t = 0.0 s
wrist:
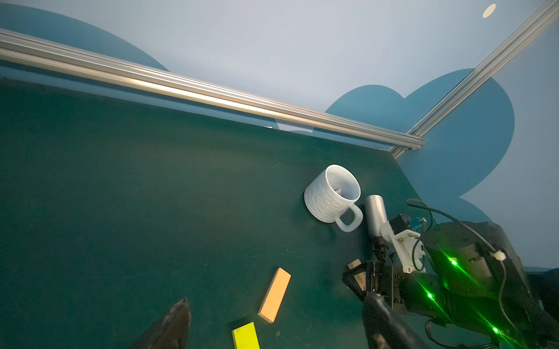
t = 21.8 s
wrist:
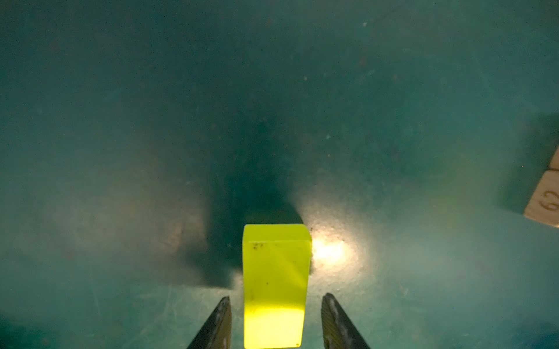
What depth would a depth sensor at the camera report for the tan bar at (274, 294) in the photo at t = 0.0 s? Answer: The camera's distance to the tan bar at (274, 294) in the photo at t = 0.0 s comes out to 31.2 centimetres.
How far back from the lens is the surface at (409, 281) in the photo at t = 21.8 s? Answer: The camera sees the surface at (409, 281) in the photo at t = 21.8 s at a depth of 11.6 centimetres.
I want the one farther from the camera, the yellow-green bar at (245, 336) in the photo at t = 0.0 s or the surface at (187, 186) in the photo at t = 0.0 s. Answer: Looking at the yellow-green bar at (245, 336) in the photo at t = 0.0 s and the surface at (187, 186) in the photo at t = 0.0 s, the one further back is the surface at (187, 186) in the photo at t = 0.0 s.
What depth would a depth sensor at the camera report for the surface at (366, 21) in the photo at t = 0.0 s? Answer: By my estimate, the surface at (366, 21) in the photo at t = 0.0 s is 41.8 centimetres from the camera.
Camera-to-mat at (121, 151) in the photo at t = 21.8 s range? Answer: Relative to the camera, the mat at (121, 151) in the photo at t = 21.8 s sits at a depth of 7.9 centimetres.
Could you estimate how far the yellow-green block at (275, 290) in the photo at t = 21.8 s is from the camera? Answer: The range from the camera to the yellow-green block at (275, 290) in the photo at t = 21.8 s is 8.5 centimetres.
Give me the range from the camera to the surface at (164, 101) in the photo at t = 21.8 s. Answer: The distance from the camera to the surface at (164, 101) in the photo at t = 21.8 s is 7.5 centimetres.
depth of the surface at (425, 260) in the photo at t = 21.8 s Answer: The surface at (425, 260) in the photo at t = 21.8 s lies at roughly 11.2 centimetres from the camera.
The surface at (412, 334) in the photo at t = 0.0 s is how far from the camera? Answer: The surface at (412, 334) in the photo at t = 0.0 s has a depth from the camera of 6.9 centimetres.
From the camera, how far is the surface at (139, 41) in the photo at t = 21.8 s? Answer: The camera depth at the surface at (139, 41) in the photo at t = 21.8 s is 6.8 centimetres.
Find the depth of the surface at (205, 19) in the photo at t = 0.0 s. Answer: The camera's distance to the surface at (205, 19) in the photo at t = 0.0 s comes out to 35.2 centimetres.
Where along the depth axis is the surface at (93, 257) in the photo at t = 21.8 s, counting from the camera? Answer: The distance between the lens and the surface at (93, 257) in the photo at t = 21.8 s is 9.1 centimetres.
